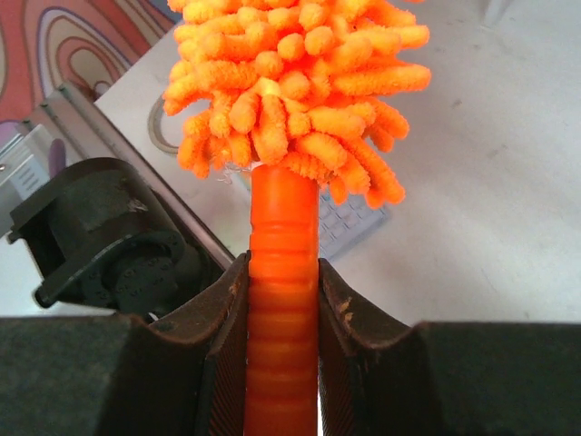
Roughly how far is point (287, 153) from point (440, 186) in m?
0.221

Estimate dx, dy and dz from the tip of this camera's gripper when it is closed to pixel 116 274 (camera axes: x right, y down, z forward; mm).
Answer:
(-93, 11, 45)

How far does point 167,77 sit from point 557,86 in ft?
1.266

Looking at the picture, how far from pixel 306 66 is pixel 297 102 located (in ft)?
0.037

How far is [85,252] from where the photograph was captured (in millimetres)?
185

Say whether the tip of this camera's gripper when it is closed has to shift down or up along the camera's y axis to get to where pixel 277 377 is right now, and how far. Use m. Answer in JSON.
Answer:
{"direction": "down", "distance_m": 0.031}

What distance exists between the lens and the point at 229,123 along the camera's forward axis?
112mm

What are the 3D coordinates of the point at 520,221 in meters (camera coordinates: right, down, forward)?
(0.178, -0.001, 0.274)

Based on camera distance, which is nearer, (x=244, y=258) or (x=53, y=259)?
(x=244, y=258)

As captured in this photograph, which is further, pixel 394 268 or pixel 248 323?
pixel 394 268

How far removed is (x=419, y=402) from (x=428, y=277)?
257mm

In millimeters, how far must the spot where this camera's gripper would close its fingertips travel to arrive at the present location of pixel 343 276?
154

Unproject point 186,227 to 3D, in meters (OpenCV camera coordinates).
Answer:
(-0.097, 0.005, 0.338)

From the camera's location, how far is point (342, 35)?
0.108m

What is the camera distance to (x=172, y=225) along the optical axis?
21.3 cm

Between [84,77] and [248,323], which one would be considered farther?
[84,77]

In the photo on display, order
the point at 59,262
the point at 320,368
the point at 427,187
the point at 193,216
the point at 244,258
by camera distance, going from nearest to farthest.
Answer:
the point at 320,368 → the point at 244,258 → the point at 59,262 → the point at 427,187 → the point at 193,216

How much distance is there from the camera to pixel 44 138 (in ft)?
1.397

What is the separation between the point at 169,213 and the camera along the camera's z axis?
13.52 inches

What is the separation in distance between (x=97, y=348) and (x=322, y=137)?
0.297 ft

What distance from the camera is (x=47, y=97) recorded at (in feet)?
1.469

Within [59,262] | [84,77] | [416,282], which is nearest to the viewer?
[59,262]

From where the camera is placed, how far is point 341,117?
0.350ft

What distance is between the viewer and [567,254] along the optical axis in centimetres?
26.0

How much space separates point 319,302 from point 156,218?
0.425 feet

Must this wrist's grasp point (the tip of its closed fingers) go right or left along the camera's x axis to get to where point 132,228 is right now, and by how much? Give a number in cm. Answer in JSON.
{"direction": "left", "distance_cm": 8.2}

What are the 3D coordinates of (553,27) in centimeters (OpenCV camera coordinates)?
(23.4, -17.2, 31.7)
